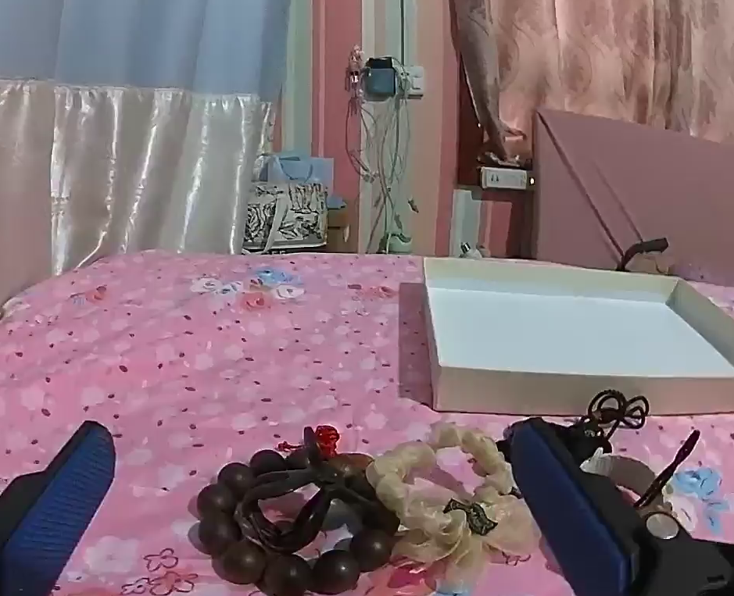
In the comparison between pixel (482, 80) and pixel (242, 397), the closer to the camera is pixel (242, 397).
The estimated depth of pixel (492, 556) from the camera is 7.6 inches.
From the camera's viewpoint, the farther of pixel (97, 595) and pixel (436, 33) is pixel (436, 33).
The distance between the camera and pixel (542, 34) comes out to 48.5 inches.
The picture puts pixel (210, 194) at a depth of 33.0 inches.
